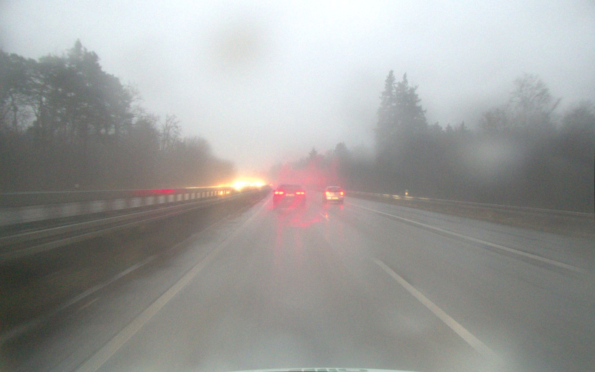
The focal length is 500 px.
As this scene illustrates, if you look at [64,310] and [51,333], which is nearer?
[51,333]

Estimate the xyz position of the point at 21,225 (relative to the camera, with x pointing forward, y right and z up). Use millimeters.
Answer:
(7353, -4122, -590)

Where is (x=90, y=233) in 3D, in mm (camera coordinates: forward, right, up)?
(8890, -3759, -854)

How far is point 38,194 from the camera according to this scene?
24.4ft

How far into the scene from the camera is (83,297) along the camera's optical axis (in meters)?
6.34

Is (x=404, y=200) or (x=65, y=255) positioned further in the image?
(x=404, y=200)

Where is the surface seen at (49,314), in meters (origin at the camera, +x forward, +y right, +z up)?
(5.38, -2.73, -1.35)

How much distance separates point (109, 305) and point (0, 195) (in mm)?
1943

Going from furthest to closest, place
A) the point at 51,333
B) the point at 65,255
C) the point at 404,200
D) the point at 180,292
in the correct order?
1. the point at 404,200
2. the point at 65,255
3. the point at 180,292
4. the point at 51,333

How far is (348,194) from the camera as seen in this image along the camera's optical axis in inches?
1632

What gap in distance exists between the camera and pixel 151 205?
14.2m

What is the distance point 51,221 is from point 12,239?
1956 millimetres

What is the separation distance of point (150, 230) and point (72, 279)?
6.26 metres

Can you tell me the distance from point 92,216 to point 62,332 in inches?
202

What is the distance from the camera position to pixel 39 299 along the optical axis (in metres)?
5.37

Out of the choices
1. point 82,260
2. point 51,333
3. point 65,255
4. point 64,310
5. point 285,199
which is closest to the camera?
point 51,333

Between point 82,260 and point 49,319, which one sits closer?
point 49,319

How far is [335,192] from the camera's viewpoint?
4147cm

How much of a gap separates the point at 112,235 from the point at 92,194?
1.99 m

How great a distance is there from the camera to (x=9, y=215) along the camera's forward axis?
7130 mm

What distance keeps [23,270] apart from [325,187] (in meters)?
34.4

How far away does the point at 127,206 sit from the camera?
1251cm

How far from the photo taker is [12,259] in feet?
20.4
